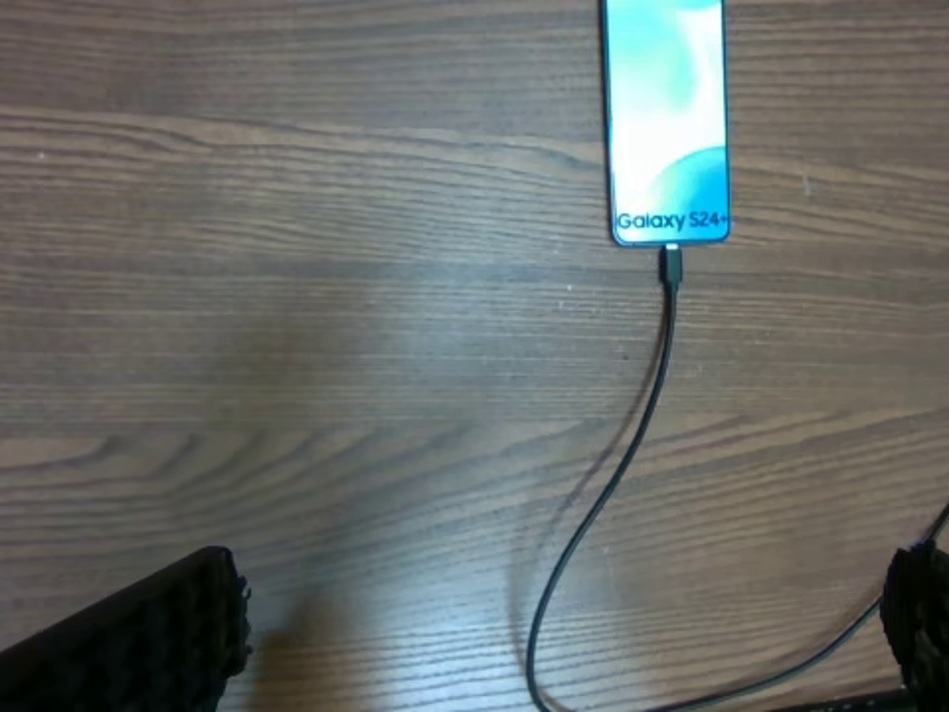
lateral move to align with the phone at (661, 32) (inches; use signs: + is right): 2.5
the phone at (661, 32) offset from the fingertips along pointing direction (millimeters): 346
